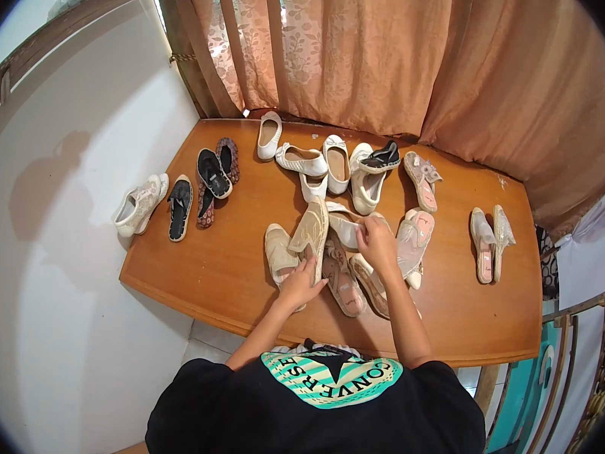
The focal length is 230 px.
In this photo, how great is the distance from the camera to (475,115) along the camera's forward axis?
0.573m

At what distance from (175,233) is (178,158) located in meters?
0.358

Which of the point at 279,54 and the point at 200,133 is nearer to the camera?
the point at 279,54

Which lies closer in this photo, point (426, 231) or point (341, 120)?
point (426, 231)

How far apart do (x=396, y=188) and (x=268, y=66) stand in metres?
0.631

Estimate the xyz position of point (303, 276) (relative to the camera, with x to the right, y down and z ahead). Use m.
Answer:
(0.002, 0.102, 0.476)

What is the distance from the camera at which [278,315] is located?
41.0 centimetres

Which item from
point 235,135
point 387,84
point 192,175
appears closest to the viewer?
point 387,84

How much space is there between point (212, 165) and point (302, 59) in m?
0.435

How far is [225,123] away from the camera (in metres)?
0.928

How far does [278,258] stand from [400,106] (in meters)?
0.579

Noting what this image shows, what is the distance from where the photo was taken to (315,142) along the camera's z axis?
0.798 meters

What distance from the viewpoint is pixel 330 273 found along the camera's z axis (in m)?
0.581

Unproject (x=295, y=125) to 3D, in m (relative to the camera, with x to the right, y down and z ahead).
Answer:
(-0.028, -0.408, 0.872)

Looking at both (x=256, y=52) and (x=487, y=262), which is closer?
(x=487, y=262)

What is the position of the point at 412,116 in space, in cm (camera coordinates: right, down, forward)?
(35.4, -35.0, 62.4)

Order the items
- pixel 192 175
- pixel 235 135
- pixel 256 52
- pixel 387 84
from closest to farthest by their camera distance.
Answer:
pixel 387 84 → pixel 256 52 → pixel 192 175 → pixel 235 135

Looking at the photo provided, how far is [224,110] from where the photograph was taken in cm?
89.5

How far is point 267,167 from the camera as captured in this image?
0.775 meters

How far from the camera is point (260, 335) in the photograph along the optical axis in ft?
1.293

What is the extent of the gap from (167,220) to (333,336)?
63.6 centimetres

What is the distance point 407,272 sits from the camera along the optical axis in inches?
19.49

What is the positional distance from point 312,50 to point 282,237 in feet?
1.821
